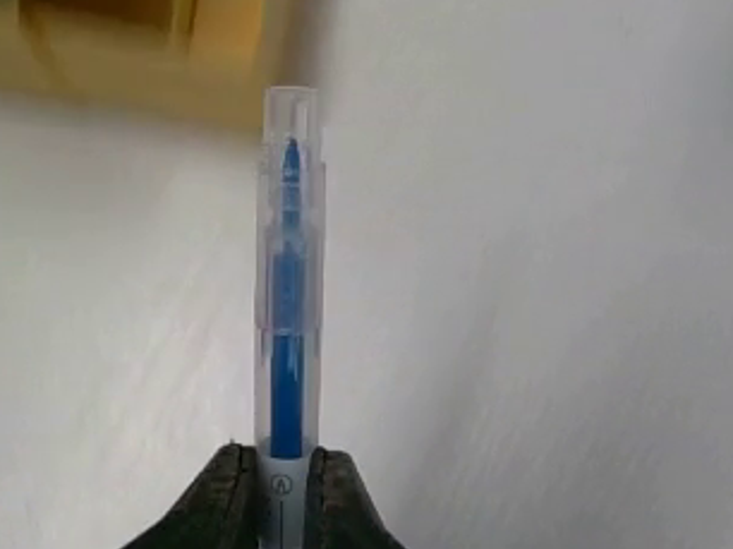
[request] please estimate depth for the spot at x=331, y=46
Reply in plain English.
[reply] About 339 millimetres.
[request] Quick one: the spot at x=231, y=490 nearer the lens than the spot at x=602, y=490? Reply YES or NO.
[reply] YES
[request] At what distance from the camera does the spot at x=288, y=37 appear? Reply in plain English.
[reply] The depth is 337 millimetres.
